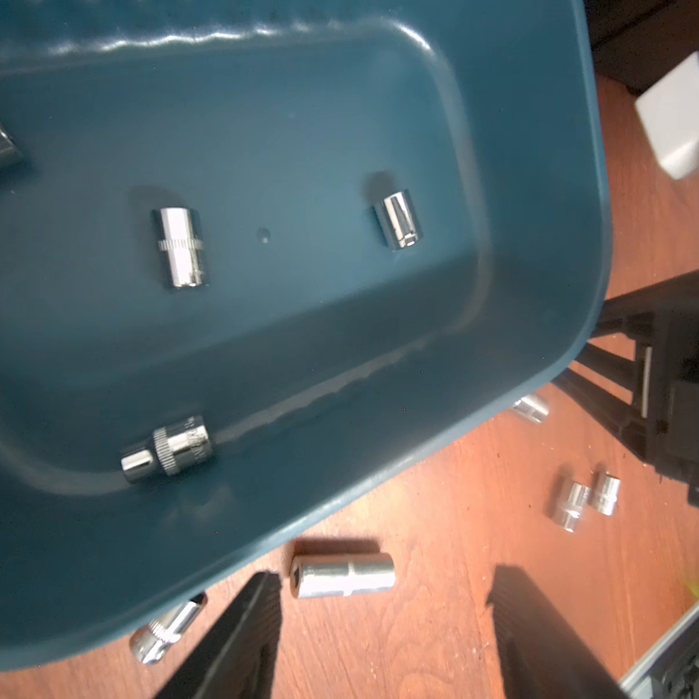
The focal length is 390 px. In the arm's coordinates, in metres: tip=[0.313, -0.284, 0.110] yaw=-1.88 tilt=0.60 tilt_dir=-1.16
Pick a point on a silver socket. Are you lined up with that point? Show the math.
Silver socket: pixel (163, 634)
Where the gripper would land, going straight down: (299, 457)
Offset right in the image ≈ -0.055 m
Offset up in the image ≈ -0.053 m
Image right, in the arm's axes = (cos(yaw), sin(yaw)) = (cos(-1.88), sin(-1.88)) = (-0.304, -0.953)
Image up, in the arm's axes = (-sin(yaw), cos(yaw)) = (0.953, -0.304)
Move = offset right × image right + offset up × image up = -0.055 × (-0.304, -0.953) + (-0.053) × (0.953, -0.304) = (-0.034, 0.069) m
Target = tip + move = (0.313, -0.284) + (-0.034, 0.069) = (0.279, -0.215) m
Length of the move = √((-0.034)² + 0.069²) = 0.077 m
Lined up (within 0.02 m)? 0.077 ≥ 0.02, so no
